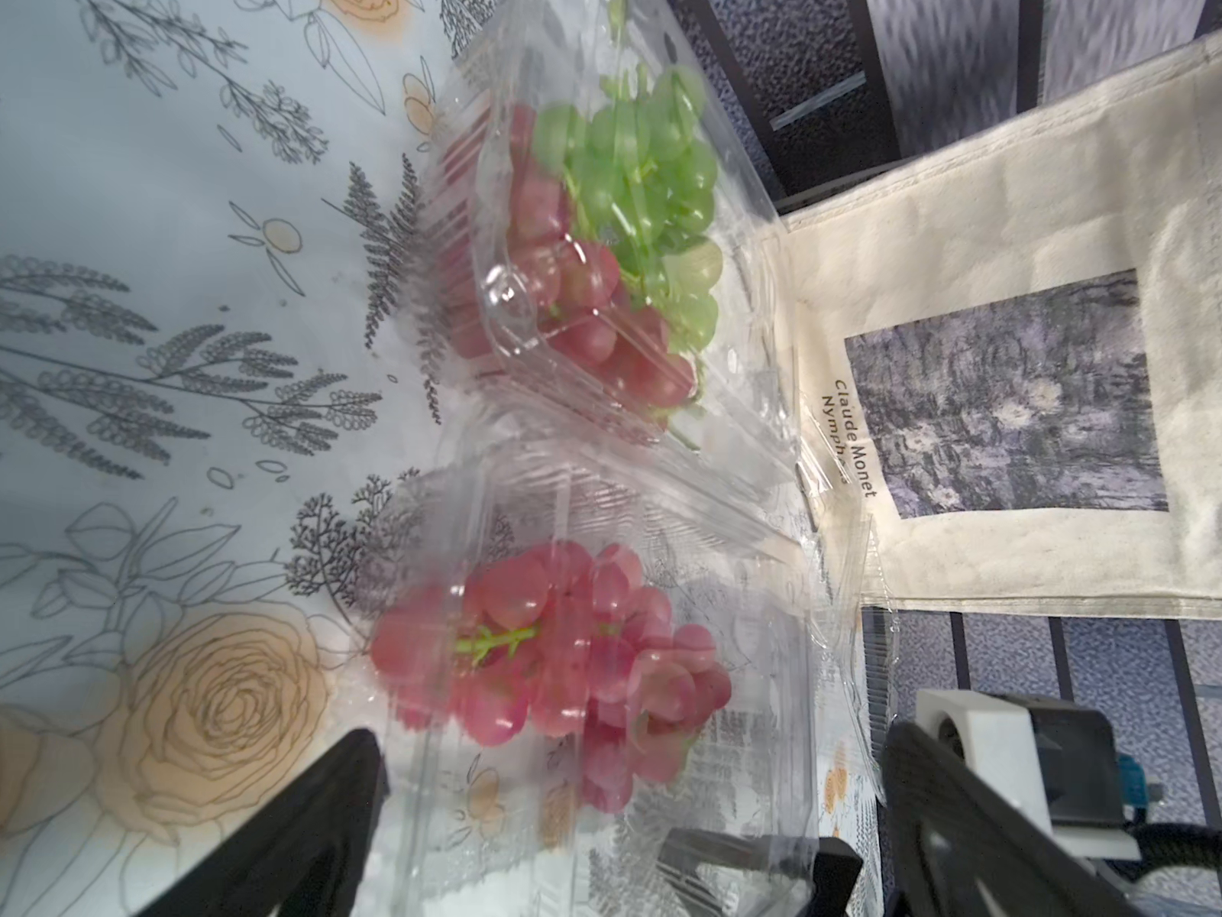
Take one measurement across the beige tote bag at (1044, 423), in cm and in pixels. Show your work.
Real size: about 34.4 cm
Edge pixels: (1033, 111), (1052, 613)
Size in the image = sqrt((1052 - 1033)^2 + (613 - 111)^2) = 502 px
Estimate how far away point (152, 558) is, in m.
0.102
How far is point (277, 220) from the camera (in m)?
0.128
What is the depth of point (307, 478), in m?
0.127
